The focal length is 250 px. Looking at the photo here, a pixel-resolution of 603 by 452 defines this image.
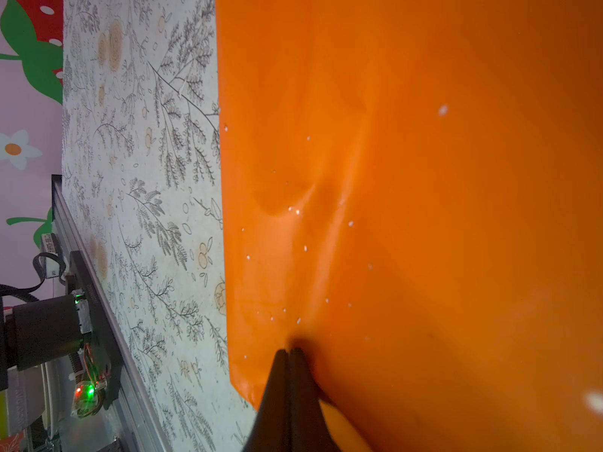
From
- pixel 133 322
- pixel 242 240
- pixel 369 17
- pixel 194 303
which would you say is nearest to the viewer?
pixel 369 17

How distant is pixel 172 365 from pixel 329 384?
0.446 feet

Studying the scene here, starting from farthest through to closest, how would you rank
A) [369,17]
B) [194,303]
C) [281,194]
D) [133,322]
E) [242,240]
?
[133,322]
[194,303]
[242,240]
[281,194]
[369,17]

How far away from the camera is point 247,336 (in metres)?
0.113

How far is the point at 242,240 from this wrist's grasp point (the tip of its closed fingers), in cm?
5.0

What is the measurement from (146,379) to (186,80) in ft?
0.714

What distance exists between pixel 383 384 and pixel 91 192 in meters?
0.355

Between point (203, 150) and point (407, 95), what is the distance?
0.106 meters

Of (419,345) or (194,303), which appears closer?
(419,345)

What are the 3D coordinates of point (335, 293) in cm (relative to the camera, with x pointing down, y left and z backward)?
(2.0, -1.1, -8.1)

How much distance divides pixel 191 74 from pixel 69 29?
0.344 meters

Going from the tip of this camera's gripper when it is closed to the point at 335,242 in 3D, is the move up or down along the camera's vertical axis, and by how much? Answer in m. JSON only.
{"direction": "up", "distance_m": 0.044}

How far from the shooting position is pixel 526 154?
0.050m

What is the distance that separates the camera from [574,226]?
4.8cm

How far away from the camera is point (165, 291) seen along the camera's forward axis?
0.568ft

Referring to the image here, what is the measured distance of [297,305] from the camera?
92mm

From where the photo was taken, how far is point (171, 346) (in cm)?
17.3

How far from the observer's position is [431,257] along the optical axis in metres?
0.062

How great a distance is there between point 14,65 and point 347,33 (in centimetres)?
56.7

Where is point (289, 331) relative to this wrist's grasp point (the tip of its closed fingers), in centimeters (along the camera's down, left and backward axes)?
(-1.1, 0.0, -0.1)

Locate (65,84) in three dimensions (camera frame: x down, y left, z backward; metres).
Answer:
(-0.196, 0.351, -0.356)

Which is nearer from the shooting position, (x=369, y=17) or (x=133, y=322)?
(x=369, y=17)

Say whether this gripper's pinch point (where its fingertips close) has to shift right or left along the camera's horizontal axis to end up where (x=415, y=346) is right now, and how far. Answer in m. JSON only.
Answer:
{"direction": "right", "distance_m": 0.035}

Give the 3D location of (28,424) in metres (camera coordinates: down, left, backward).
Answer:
(0.362, 0.534, -0.479)

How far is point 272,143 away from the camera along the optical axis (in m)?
0.089

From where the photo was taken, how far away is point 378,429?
77mm
